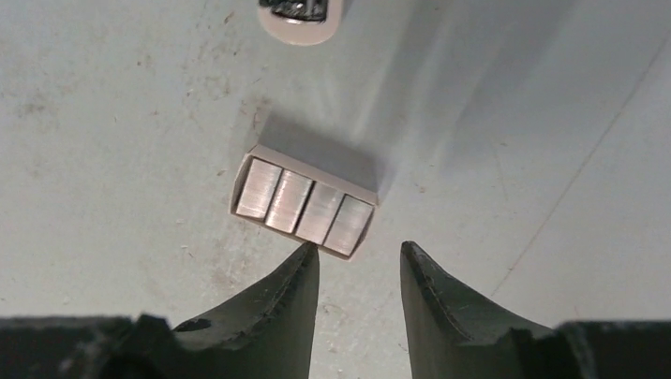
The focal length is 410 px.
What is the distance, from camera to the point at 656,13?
135mm

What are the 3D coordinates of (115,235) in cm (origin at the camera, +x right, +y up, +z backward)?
(-10.5, -2.2, -19.8)

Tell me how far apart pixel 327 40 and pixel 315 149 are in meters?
0.043

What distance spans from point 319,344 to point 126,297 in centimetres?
10.2

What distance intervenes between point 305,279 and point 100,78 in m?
0.125

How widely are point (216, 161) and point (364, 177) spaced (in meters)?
0.064

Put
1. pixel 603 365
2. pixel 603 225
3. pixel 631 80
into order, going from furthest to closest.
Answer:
pixel 603 225
pixel 631 80
pixel 603 365

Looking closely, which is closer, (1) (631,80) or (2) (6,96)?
(1) (631,80)

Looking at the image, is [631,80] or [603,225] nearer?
[631,80]

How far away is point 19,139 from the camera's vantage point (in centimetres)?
18.5

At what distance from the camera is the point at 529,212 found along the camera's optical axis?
167 mm

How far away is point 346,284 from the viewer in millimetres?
191

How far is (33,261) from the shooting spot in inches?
8.25

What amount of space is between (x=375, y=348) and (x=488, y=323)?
144 millimetres

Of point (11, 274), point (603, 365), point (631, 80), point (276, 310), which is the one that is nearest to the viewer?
point (603, 365)

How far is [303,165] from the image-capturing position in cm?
17.0

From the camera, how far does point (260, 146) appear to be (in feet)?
0.557

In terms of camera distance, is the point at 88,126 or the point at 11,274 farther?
the point at 11,274

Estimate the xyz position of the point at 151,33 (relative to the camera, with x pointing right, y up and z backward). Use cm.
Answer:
(-7.1, 6.0, -16.1)

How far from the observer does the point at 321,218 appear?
166 mm

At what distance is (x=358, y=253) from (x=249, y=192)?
56 millimetres

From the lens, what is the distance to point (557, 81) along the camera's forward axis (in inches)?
5.79

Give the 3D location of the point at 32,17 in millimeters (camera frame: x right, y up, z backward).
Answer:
(-117, 67, -165)
